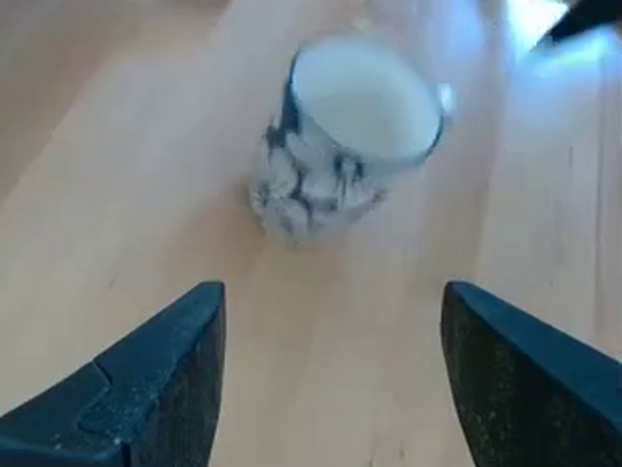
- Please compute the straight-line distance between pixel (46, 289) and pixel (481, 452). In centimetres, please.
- 28.6 centimetres
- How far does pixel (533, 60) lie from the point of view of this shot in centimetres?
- 60.0 centimetres
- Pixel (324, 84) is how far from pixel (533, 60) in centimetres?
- 34.2 centimetres
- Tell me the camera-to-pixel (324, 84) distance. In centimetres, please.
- 33.5 centimetres
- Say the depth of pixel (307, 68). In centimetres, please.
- 33.2 centimetres
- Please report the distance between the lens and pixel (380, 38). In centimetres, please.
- 53.2 centimetres
